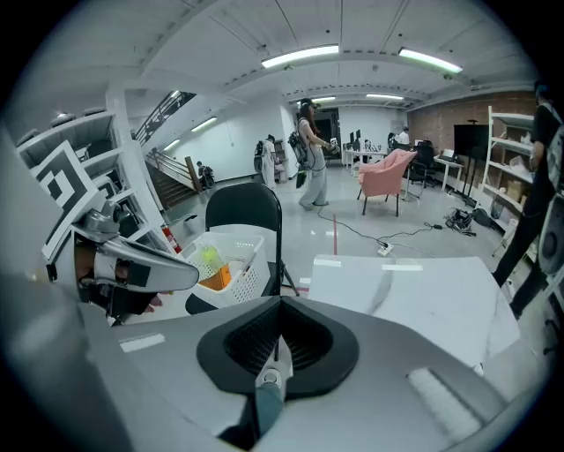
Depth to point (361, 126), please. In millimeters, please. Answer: 3930
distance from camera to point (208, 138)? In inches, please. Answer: 158.9
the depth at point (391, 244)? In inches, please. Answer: 43.6
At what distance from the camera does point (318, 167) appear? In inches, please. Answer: 67.1
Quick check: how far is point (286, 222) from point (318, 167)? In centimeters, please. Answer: 88.3
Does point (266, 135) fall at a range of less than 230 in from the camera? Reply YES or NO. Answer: YES.
